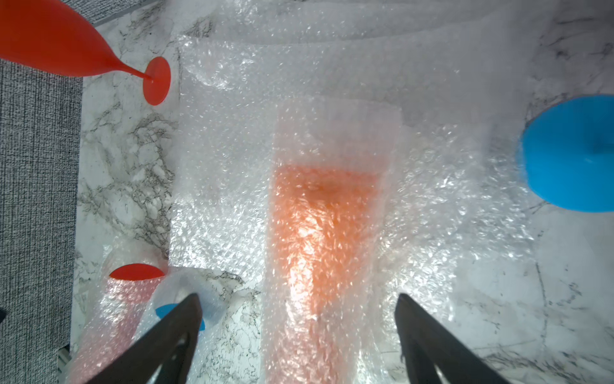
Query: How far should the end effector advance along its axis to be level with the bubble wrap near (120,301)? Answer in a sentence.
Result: Ignoring sideways offset, the bubble wrap near (120,301) is ahead of the fingertips along the gripper's axis by 128 millimetres.
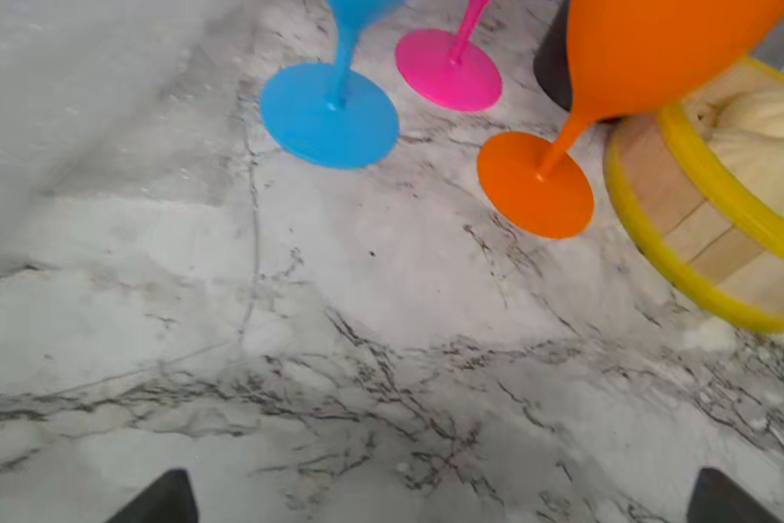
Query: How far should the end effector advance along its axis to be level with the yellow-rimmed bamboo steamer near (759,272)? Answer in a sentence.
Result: Ignoring sideways offset, the yellow-rimmed bamboo steamer near (759,272) is ahead of the fingertips along the gripper's axis by 160 millimetres.
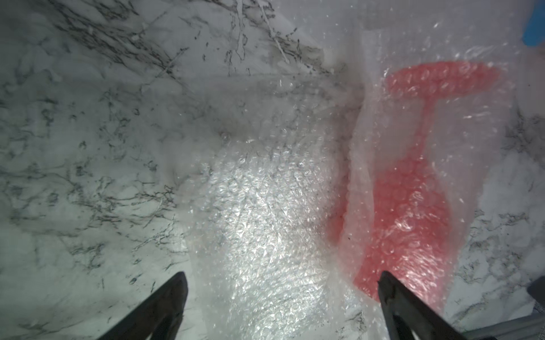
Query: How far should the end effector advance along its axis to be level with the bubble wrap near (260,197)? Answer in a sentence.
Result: Ignoring sideways offset, the bubble wrap near (260,197) is ahead of the fingertips along the gripper's axis by 86 millimetres.
